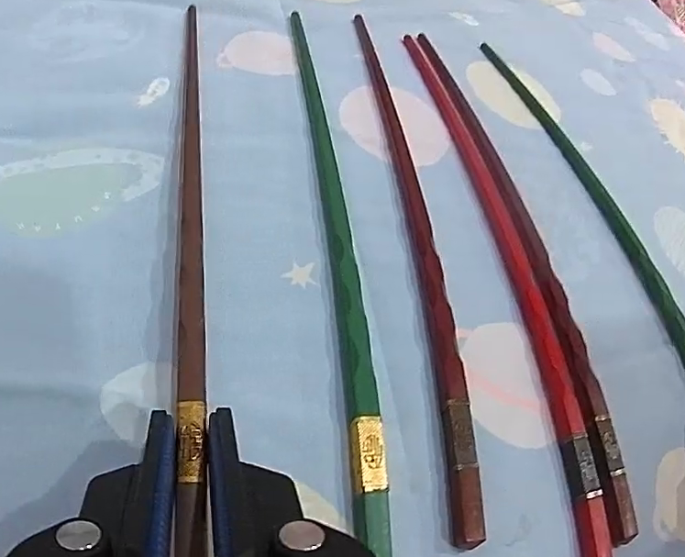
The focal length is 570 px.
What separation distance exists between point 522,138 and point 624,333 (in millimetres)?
98

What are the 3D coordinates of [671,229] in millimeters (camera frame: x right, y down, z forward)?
(161, -22, 237)

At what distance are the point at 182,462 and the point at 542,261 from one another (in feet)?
0.46

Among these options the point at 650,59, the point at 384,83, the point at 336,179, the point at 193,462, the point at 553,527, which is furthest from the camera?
the point at 650,59

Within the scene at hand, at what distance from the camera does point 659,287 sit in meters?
0.21

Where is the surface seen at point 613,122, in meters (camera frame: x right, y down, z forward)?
(0.153, -0.082, 0.277)

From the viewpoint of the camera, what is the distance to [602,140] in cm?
26.3

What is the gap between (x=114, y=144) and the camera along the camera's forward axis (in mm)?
181

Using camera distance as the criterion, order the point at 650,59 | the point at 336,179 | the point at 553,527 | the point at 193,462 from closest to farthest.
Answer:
1. the point at 193,462
2. the point at 553,527
3. the point at 336,179
4. the point at 650,59

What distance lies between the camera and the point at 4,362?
0.13 m

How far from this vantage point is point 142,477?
0.09m

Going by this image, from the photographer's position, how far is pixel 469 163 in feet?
0.71

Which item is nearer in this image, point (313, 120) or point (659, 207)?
point (313, 120)

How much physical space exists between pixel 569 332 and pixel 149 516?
5.86 inches

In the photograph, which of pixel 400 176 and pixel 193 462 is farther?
pixel 400 176

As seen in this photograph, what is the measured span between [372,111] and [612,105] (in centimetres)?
16.3

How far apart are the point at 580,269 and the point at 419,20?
163 millimetres

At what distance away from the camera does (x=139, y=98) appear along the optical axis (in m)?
0.20

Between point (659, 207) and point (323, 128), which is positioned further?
point (659, 207)

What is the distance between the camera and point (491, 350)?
170 mm

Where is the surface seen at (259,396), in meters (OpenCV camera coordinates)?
(-0.021, 0.031, 0.143)

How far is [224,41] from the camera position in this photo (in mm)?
231

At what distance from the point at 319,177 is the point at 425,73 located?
0.310 ft
